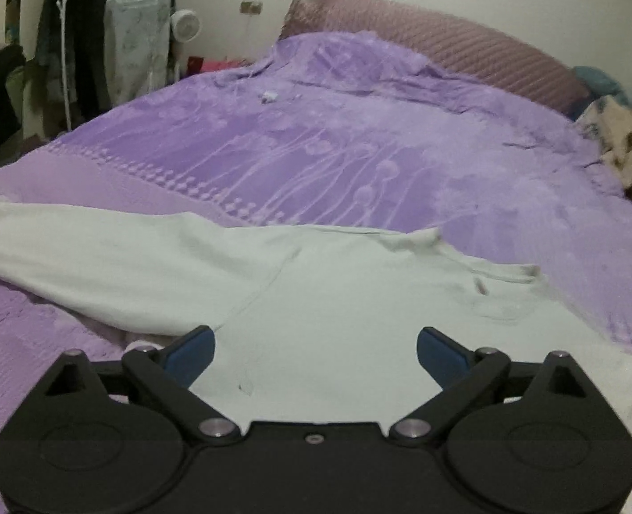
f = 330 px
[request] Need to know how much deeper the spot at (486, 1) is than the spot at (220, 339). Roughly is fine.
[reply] by 106 centimetres
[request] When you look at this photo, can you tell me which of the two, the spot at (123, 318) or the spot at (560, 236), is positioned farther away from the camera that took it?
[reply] The spot at (560, 236) is farther.
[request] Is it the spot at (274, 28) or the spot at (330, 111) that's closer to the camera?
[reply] The spot at (330, 111), by the look of it.
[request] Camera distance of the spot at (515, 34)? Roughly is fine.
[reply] Maybe 136 centimetres.
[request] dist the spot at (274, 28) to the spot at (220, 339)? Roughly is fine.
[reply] It comes to 221 centimetres.
